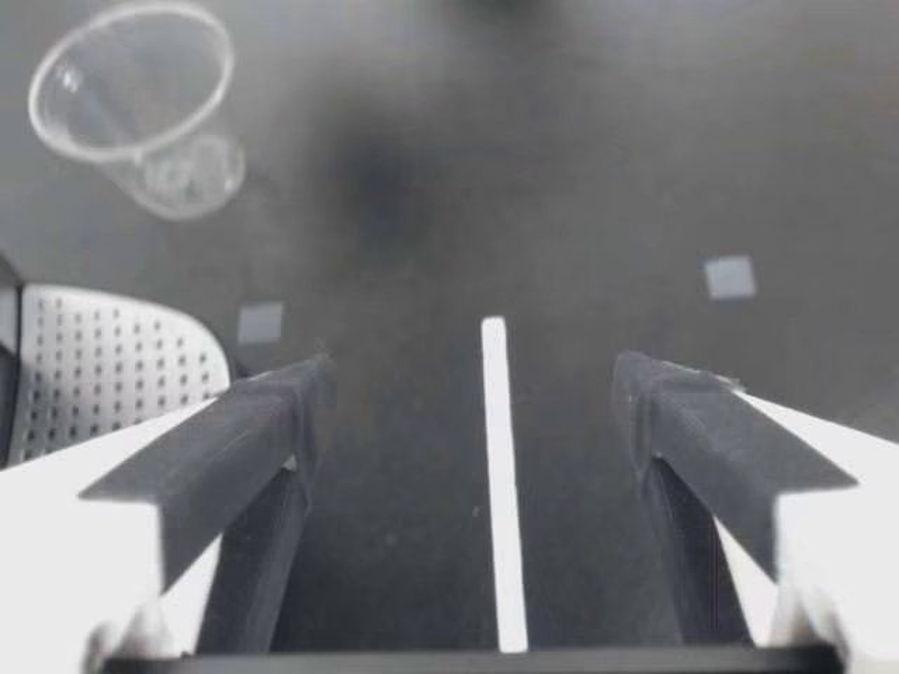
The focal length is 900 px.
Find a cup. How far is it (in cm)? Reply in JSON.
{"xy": [127, 94], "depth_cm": 43.1}
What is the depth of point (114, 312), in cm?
37.7
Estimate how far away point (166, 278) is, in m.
0.418
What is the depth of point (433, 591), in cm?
33.7
